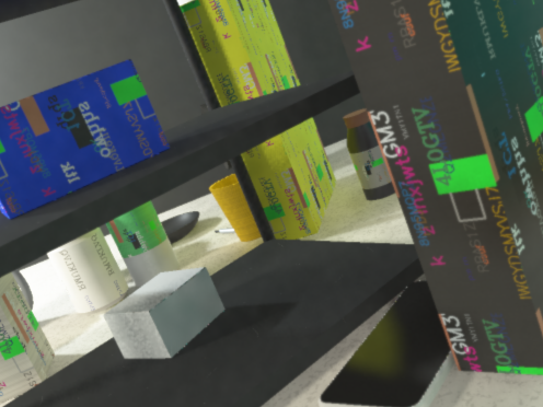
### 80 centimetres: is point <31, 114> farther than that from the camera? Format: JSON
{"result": false}

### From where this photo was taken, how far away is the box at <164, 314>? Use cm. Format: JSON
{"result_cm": 52.3}

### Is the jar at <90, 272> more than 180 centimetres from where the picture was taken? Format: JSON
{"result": false}

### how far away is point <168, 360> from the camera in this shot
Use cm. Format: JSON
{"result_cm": 52.1}

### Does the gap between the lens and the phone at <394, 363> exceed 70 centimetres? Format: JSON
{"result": false}

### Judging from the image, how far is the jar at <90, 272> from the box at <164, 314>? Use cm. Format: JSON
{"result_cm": 25.8}

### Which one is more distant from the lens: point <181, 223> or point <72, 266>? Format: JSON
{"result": "point <181, 223>"}

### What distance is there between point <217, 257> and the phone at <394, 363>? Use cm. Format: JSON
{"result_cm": 41.8}

